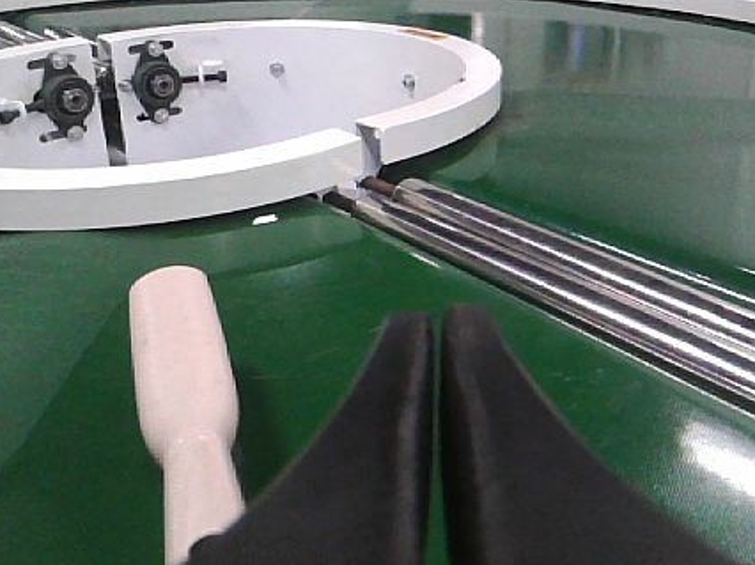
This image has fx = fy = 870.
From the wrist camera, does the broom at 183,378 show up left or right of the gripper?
left
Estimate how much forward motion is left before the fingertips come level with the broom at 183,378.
20.0 centimetres
